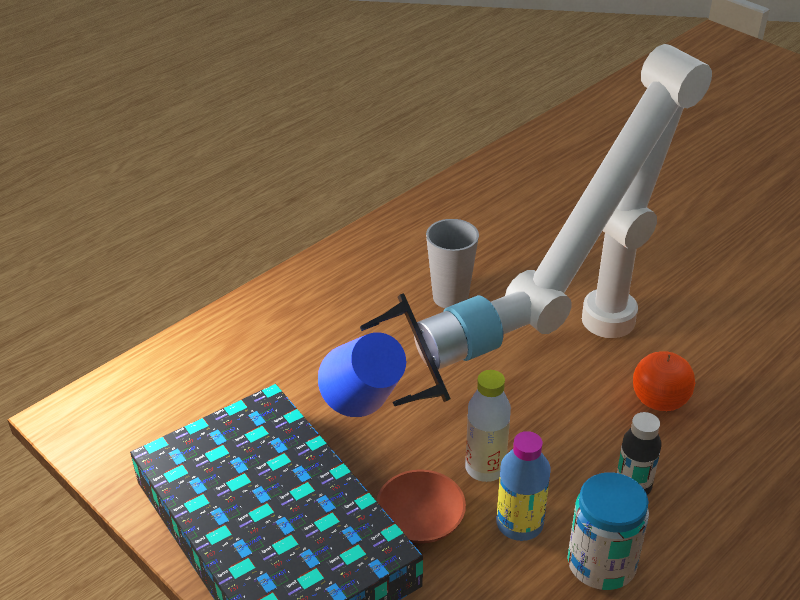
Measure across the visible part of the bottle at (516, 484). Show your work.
Physical size ≈ 5.2 cm
Edges: (499, 483), (547, 488)
Size in the image = sqrt((547 - 499)^2 + (488 - 483)^2) = 48 px
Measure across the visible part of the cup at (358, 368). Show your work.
Physical size ≈ 8.1 cm
Edges: (337, 347), (387, 397)
Size in the image = sqrt((387 - 337)^2 + (397 - 347)^2) = 71 px
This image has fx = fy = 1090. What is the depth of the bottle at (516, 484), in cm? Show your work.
Depth = focal length * physical size / size in the image = 1090 * 5.2 / 48 = 118.1 cm
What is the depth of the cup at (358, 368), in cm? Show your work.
Depth = focal length * physical size / size in the image = 1090 * 8.1 / 71 = 124.4 cm
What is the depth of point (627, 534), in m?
1.105
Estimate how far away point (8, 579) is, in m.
2.026
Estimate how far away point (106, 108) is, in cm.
330.2
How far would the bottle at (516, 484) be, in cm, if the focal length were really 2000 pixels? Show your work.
Depth = focal length * physical size / size in the image = 2000 * 5.2 / 48 = 216.7 cm
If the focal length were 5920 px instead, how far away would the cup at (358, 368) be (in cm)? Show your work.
Depth = focal length * physical size / size in the image = 5920 * 8.1 / 71 = 675.4 cm
